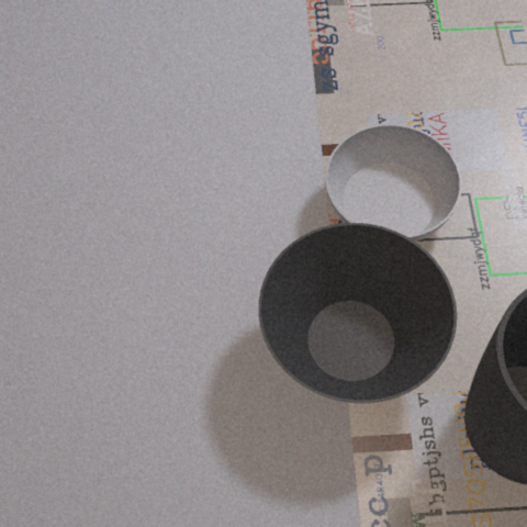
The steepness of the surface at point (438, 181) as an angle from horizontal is 57 deg.
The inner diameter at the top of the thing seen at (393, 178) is 3.7 inches.
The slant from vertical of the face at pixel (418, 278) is 31 deg.
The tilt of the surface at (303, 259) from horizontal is 59 deg.
